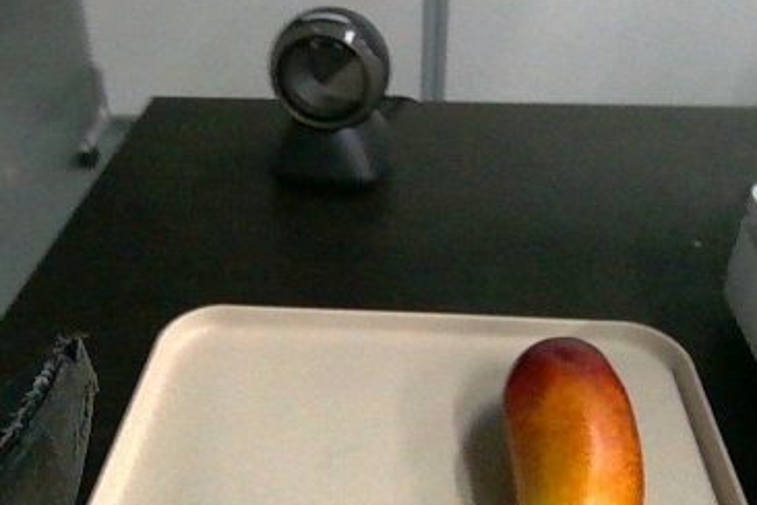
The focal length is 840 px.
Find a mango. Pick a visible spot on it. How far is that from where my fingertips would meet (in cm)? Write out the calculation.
Where the fingertips would meet: at (422, 359), depth ≈ 10.0 cm
Mango: at (573, 450), depth ≈ 35.3 cm
Ahead = object depth - fingertip depth = 35.3 - 10.0 = 25.3 cm
Right of the fingertips ≈ 8.7 cm
Down from the fingertips ≈ 9.6 cm
Distance = √(ahead² + right² + down²) = √(25.3² + 8.7² + 9.6²) = 28.4 cm
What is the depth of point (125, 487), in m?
0.40
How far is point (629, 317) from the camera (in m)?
0.51
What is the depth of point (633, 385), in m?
0.45
